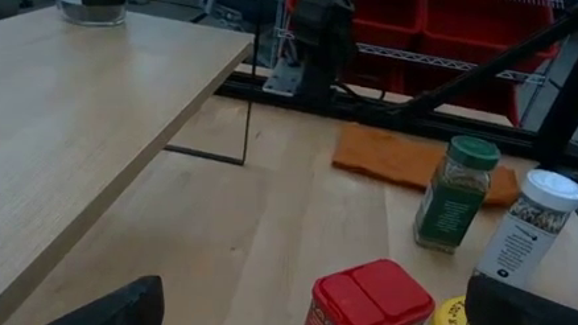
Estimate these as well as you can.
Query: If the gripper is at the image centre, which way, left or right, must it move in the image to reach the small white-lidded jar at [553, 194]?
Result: Right.
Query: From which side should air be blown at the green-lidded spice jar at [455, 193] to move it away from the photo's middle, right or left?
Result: Left.
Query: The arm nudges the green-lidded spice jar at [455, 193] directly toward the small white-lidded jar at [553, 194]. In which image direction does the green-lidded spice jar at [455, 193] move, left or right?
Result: Right.
